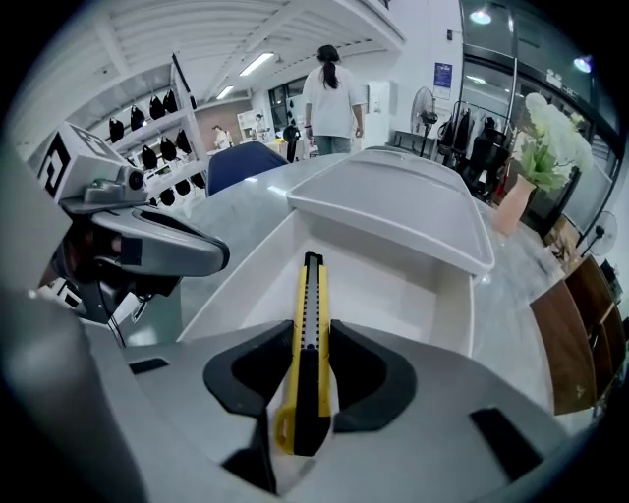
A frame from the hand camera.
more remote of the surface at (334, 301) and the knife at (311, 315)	The surface at (334, 301)
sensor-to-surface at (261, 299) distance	14.2 cm
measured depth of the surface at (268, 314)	13.2 cm
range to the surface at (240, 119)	311.8 cm
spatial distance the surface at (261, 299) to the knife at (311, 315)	5.9 cm
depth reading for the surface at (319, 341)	10.2 cm
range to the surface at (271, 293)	14.6 cm
